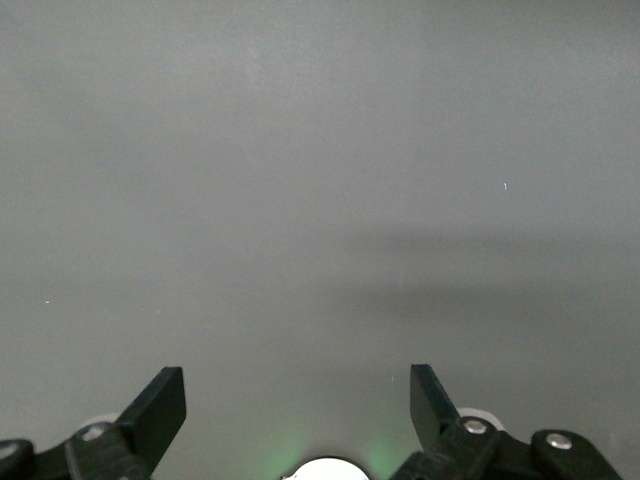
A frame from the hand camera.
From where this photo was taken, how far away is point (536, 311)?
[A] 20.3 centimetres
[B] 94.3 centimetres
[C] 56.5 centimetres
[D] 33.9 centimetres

[C] 56.5 centimetres

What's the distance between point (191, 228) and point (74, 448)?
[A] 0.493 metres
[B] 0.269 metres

[A] 0.493 metres

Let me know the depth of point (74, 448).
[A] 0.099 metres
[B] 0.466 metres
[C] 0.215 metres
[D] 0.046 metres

[A] 0.099 metres

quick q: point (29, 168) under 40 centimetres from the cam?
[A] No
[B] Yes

[A] No

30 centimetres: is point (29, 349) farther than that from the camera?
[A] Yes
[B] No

[A] Yes

